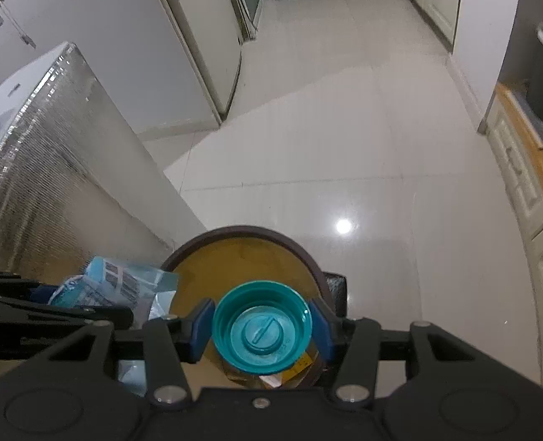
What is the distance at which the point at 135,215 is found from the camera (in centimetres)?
47.9

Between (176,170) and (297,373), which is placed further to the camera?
(176,170)

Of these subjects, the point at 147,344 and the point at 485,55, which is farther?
the point at 485,55

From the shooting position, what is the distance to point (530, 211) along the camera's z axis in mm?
696

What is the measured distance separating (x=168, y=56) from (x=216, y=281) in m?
0.846

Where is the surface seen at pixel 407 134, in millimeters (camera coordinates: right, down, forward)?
(503, -319, 1044)

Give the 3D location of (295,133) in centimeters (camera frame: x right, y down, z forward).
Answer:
(9.3, -33.1, 114.5)

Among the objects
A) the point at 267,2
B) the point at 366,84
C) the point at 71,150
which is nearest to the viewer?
the point at 71,150

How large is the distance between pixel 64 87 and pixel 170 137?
3.227ft

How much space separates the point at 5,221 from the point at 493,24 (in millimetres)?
1304

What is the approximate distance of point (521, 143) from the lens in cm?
69.9

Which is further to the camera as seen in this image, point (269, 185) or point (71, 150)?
point (269, 185)

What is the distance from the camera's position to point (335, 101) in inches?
46.86

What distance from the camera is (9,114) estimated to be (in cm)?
27.3

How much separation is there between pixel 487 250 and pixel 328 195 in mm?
547

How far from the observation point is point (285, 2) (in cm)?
177.0

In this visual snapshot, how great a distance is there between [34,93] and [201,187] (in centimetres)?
83.5

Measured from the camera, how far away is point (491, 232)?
0.807m

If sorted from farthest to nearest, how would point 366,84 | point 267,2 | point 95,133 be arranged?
1. point 267,2
2. point 366,84
3. point 95,133

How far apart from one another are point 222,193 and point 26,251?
0.820 meters

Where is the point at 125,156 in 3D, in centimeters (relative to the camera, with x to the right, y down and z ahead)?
(-24.6, -11.0, 48.0)

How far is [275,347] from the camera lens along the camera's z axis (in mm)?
121

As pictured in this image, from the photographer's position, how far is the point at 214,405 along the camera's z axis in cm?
5.2
